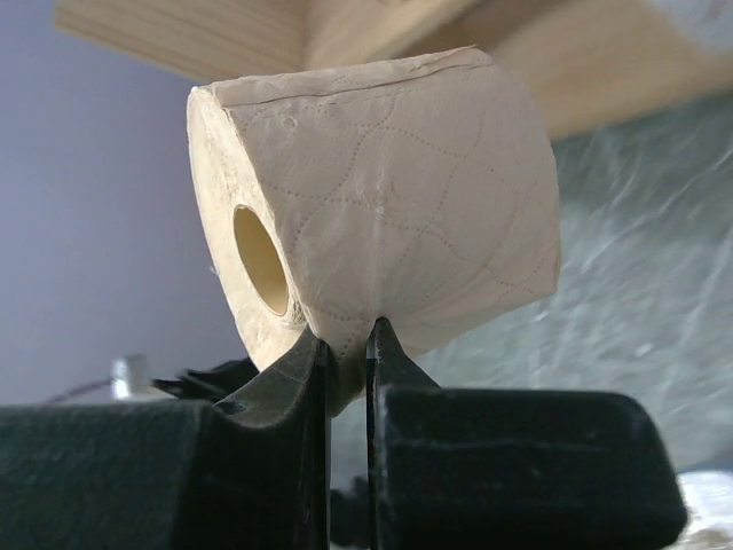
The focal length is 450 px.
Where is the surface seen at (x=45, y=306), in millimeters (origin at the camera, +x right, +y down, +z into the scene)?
(-504, 53, 680)

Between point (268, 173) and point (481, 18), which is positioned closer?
point (268, 173)

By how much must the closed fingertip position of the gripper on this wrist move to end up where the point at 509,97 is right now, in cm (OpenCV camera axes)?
(4.9, -7.6, 0.4)

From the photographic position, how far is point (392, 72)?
0.468ft

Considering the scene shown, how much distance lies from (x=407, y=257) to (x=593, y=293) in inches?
15.61

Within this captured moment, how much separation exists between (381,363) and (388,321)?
0.120 feet

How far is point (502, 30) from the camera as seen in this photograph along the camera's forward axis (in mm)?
530

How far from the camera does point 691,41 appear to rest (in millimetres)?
345

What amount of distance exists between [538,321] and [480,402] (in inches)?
20.16

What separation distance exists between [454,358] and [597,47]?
395mm

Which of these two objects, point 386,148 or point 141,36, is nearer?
point 386,148

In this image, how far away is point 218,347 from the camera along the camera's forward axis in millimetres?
821

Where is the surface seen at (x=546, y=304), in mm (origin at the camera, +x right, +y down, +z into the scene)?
(194, 37, 507)

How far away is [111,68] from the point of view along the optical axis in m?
0.752

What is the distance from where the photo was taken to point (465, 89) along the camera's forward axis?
5.80 inches

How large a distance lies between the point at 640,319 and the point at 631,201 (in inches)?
4.62

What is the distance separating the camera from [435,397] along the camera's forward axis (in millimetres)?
36

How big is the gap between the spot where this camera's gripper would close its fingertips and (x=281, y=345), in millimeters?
35

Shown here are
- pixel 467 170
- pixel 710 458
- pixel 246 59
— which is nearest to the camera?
pixel 467 170

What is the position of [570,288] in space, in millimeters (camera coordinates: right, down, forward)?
(212, 18, 486)

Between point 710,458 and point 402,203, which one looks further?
point 710,458

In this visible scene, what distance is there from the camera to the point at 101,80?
2.434ft

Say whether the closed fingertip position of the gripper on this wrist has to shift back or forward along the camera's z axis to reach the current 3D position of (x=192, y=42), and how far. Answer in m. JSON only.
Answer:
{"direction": "forward", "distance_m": 0.246}

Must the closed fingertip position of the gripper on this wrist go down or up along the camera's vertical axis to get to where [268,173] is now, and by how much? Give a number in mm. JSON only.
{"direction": "up", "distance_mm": 43}

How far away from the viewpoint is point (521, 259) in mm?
156

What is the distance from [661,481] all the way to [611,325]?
468 mm

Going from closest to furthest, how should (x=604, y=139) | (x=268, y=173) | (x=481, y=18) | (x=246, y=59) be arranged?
(x=268, y=173) < (x=246, y=59) < (x=604, y=139) < (x=481, y=18)
